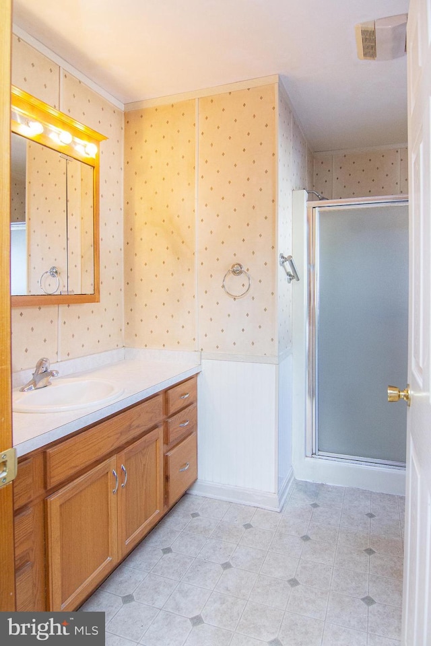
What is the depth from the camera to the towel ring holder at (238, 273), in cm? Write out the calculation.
Edge pixels: (235, 262), (235, 300)
Actual span across the view: about 22.0 cm
Span in the image = 300 - 262 = 38 px
Focal length: about 420 px
Depth = focal length * actual span / span in the image = 420 * 22.0 / 38 = 243.2 cm
